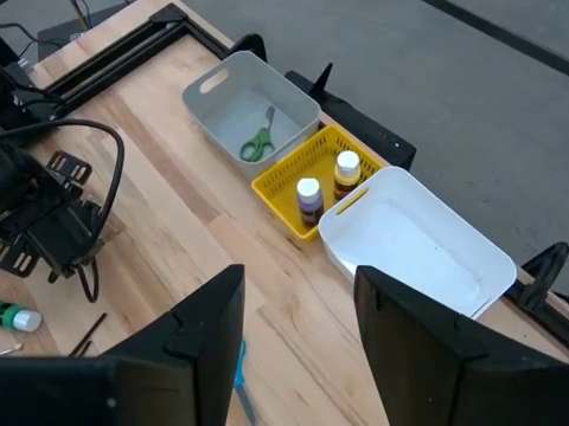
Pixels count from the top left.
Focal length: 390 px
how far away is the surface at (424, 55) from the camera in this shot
Around 1.846 meters.
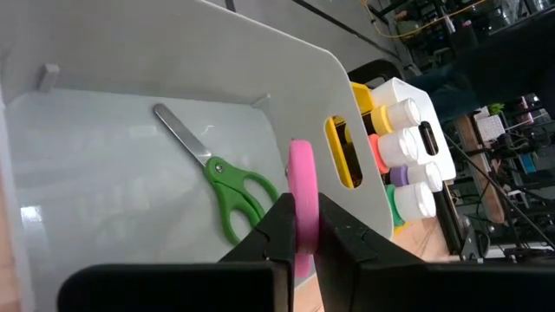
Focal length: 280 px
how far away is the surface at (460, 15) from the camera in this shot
Around 3.603 meters.
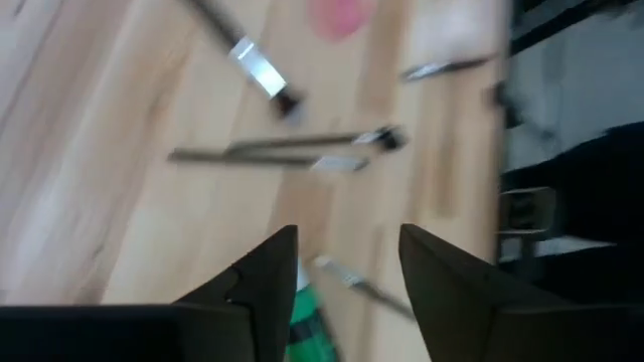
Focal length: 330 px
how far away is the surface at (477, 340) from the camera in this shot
Around 0.063 meters.
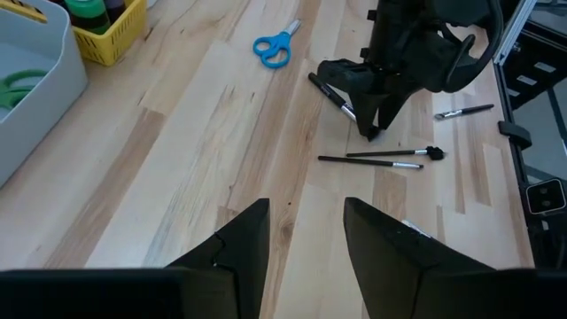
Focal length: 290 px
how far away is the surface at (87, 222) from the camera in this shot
Around 0.266 meters.
